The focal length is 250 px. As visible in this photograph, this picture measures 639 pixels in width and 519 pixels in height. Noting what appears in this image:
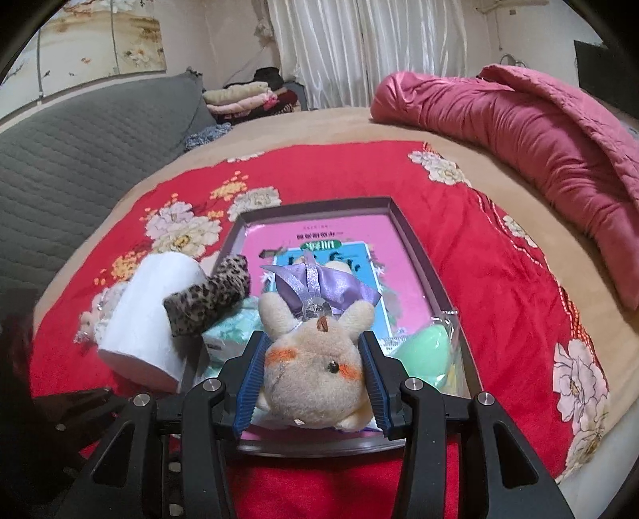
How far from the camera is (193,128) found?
4.146 feet

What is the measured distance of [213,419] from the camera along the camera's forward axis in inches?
2.47

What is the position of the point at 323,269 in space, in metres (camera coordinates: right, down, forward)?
(0.005, -0.002, 0.142)

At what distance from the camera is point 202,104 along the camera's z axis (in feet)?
4.468

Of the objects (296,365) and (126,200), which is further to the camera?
(126,200)

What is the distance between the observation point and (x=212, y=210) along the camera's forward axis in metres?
0.461

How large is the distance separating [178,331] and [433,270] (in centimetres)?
23.3

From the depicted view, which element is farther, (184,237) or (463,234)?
(184,237)

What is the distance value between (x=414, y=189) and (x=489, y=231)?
168 millimetres

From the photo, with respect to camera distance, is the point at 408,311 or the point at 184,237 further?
the point at 184,237

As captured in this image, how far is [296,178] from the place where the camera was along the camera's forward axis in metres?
0.494

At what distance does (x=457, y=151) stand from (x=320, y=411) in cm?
77.8

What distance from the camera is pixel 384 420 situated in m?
0.067

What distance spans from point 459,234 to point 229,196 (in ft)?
1.443

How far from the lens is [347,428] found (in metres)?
0.098

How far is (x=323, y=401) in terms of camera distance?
0.092 metres

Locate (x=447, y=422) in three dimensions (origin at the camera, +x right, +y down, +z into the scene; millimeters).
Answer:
(44, 50, 62)

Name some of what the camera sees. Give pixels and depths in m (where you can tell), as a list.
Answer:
- tray [415,244]: 0.258 m
- grey cushion [80,152]
- green sponge [423,351]: 0.132 m
- red flowered cloth [499,280]: 0.225 m
- beige plush bunny [312,355]: 0.103 m
